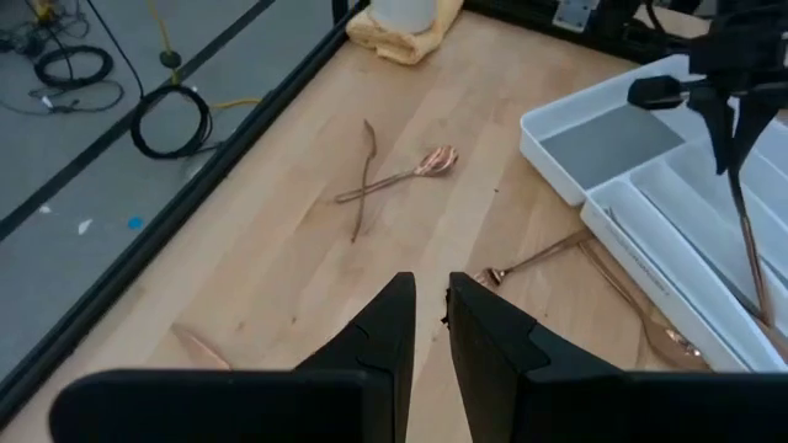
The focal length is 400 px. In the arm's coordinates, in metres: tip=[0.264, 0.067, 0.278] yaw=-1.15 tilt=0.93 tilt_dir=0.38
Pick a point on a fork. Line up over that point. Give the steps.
Fork: pixel (539, 256)
Going straight down, the gripper lands at: (393, 425)
Offset right in the image: about 0.160 m
Offset up in the image: about 0.167 m
Image right, in the arm's axes = (cos(yaw), sin(yaw)) = (cos(-1.15), sin(-1.15)) = (0.408, -0.913)
Image up, in the arm's axes = (-sin(yaw), cos(yaw)) = (0.913, 0.408)
Move = offset right * image right + offset up * image up = 0.160 * (0.408, -0.913) + 0.167 * (0.913, 0.408) = (0.218, -0.078) m
Target = tip + move = (0.264, 0.067) + (0.218, -0.078) = (0.482, -0.011) m
Distance to move = sqrt(0.218^2 + (-0.078)^2) = 0.232 m
Lined up before the move (within 0.02 m)? 0.232 >= 0.02, so no
